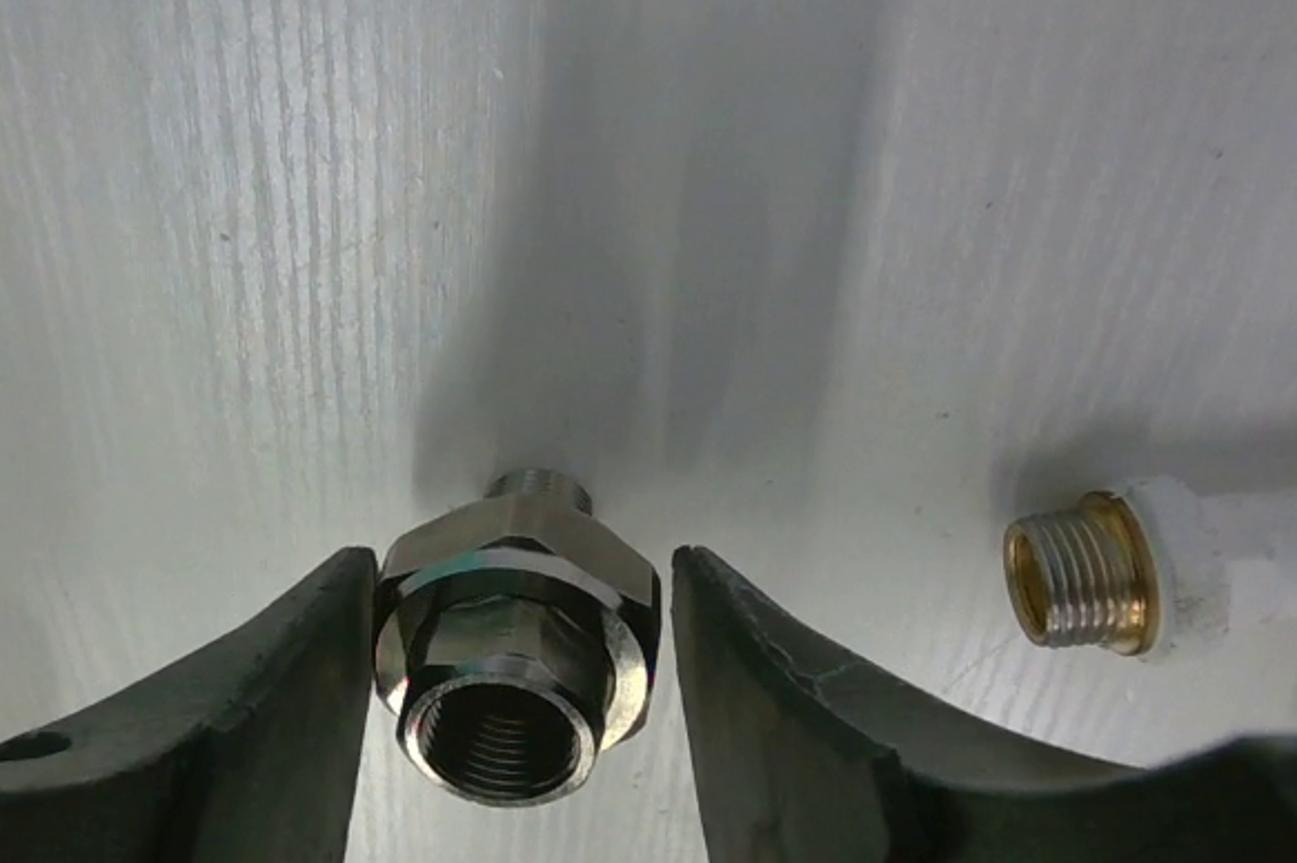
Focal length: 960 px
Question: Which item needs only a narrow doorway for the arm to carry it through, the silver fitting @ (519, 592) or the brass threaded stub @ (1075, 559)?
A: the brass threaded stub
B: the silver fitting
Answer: A

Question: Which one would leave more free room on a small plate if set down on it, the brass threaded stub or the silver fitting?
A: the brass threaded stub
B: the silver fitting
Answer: A

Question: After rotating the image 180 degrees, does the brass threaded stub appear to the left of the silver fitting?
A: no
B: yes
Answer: B

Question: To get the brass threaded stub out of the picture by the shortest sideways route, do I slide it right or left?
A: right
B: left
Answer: A

